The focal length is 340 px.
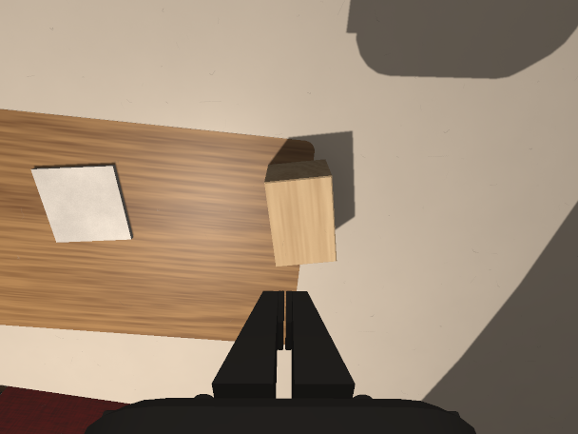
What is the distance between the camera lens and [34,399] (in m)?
0.63

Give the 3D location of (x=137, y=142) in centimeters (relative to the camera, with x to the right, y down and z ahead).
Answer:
(-11.5, -5.7, 26.1)

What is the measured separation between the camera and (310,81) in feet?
0.80

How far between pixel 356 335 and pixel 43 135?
31.7cm

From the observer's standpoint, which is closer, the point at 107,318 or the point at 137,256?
the point at 137,256

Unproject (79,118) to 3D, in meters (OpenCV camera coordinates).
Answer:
(-0.154, -0.072, 0.255)

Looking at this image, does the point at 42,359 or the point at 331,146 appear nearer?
the point at 331,146

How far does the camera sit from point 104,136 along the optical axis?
0.852ft

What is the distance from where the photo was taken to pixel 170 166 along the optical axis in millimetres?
269

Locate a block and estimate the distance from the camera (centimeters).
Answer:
(301,212), 23.4 centimeters

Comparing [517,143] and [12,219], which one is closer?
[517,143]

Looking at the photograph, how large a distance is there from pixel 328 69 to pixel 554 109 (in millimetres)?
172

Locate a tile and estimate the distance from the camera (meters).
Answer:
[84, 203], 0.276 meters

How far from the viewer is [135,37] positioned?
0.23 metres

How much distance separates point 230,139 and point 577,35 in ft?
0.83

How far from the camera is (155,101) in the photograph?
25.0 centimetres

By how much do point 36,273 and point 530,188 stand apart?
0.43 meters

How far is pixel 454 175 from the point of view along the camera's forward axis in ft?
0.89

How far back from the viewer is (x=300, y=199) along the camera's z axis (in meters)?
0.23
